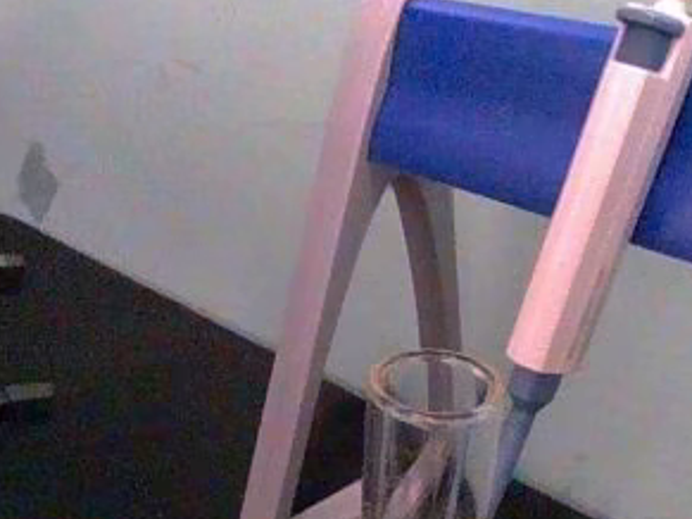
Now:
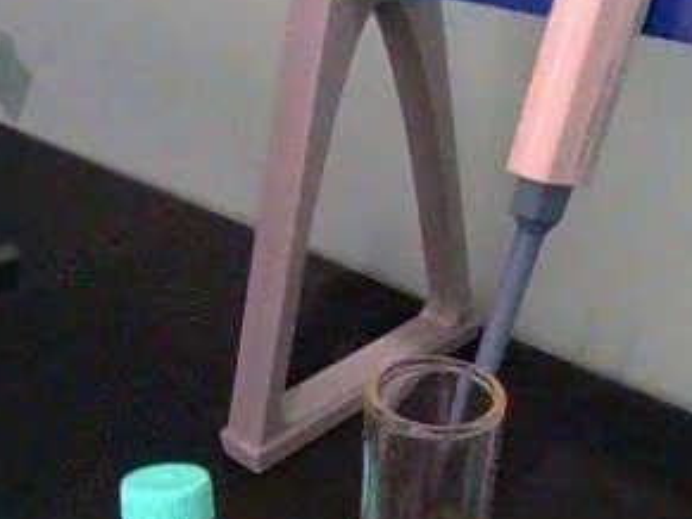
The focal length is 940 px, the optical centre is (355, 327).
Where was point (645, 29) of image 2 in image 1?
[633, 239]
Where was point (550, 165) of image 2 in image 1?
[545, 356]
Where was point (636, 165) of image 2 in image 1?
[624, 325]
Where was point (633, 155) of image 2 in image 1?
[622, 317]
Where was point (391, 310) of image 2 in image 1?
hidden
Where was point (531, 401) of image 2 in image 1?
out of view
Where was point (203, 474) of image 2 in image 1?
out of view
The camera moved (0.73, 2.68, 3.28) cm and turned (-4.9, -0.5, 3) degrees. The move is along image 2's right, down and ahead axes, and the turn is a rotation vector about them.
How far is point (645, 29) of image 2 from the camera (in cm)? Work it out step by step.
Match in image 1: (633, 239)
Lens distortion: small
Without the rotation = (633, 239) rotated by (4.9, 0.5, -3) degrees = (638, 142)
Shift in y = 142 − 29 = 113 px
Pixels from centre = 142 − 327 = -185 px
Depth = (focal length × move down − pixels from centre × move ahead) / shift = (940 × 2.68 − (-185) × 3.28) / 113 = (2519.2 − (-606.8)) / 113 = 3126 / 113 = 27.7 cm
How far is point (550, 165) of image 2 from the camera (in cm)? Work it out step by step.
Match in image 1: (545, 356)
Lens distortion: small
Without the rotation = (545, 356) rotated by (4.9, 0.5, -3) degrees = (553, 265)
Shift in y = 265 − 165 = 100 px
Pixels from centre = 265 − 327 = -62 px
Depth = (focal length × move down − pixels from centre × move ahead) / shift = (940 × 2.68 − (-62) × 3.28) / 100 = (2519.2 − (-203.36)) / 100 = 2722.56 / 100 = 27.2 cm
